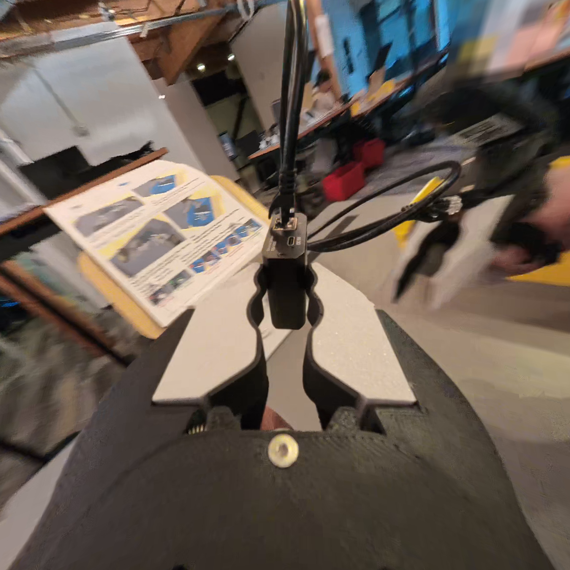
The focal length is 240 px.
Comparing pixel (x=103, y=141) and pixel (x=429, y=27), the smaller distance from the camera belongs to pixel (x=103, y=141).
Comparing pixel (x=355, y=38) and pixel (x=137, y=343), the smaller distance from the camera belongs to pixel (x=137, y=343).
Comparing pixel (x=247, y=13) and pixel (x=483, y=319), the smaller distance from the camera belongs to pixel (x=483, y=319).
From the lens, pixel (x=351, y=8) is about 4.72 m away.
